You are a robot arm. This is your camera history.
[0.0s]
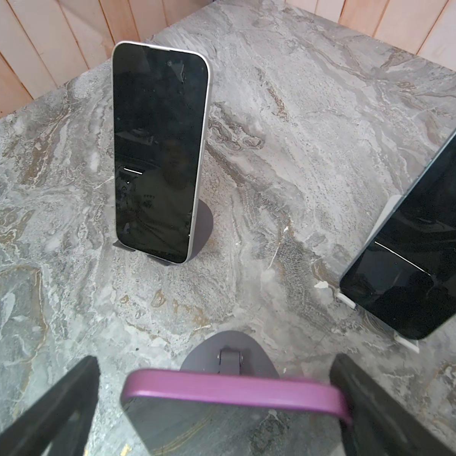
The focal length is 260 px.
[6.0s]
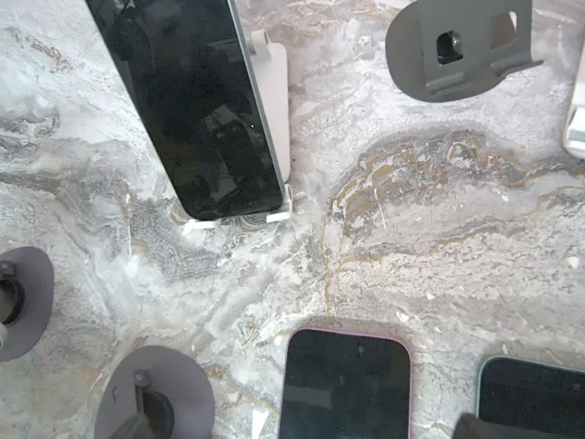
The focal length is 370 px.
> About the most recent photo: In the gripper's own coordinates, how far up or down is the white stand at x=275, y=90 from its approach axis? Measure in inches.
Up 1.7 inches.
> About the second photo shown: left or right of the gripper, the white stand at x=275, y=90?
Left.
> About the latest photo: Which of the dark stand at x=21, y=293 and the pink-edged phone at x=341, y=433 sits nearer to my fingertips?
The pink-edged phone.
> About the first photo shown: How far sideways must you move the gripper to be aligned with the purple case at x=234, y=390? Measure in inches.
Right 0.3 inches.
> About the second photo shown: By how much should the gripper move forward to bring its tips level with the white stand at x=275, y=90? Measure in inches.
8.8 inches.
